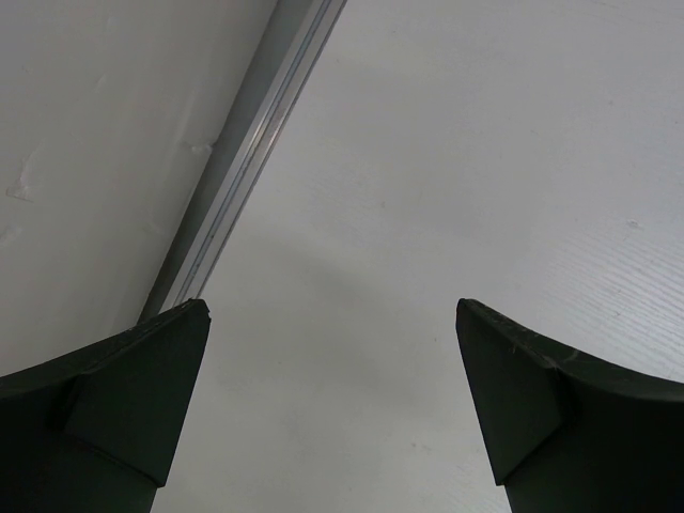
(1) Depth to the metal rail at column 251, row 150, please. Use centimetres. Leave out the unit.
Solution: 37.1
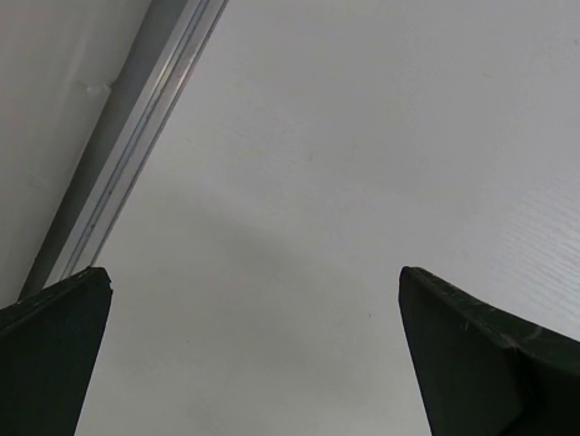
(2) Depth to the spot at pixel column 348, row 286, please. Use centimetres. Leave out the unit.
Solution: 28.5
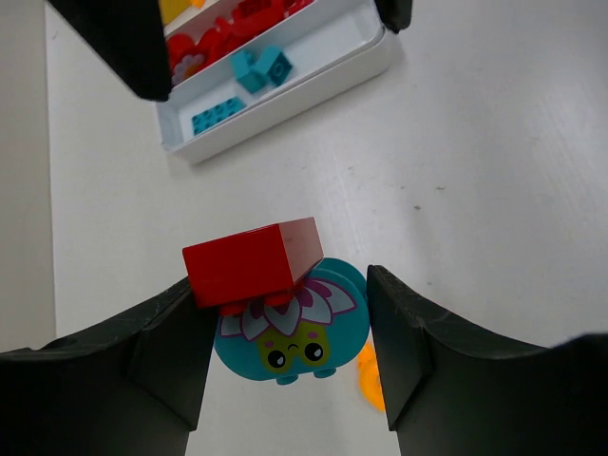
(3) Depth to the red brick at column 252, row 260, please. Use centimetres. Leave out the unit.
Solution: 11.0
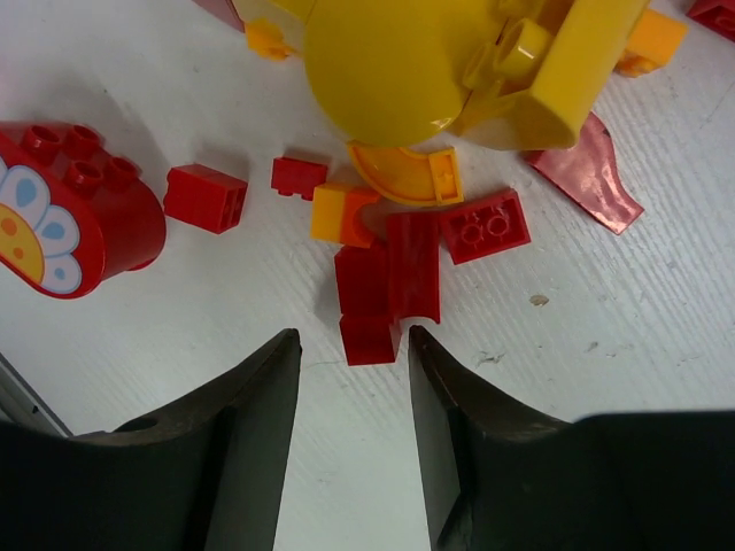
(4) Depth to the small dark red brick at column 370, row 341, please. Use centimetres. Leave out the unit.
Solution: 14.8
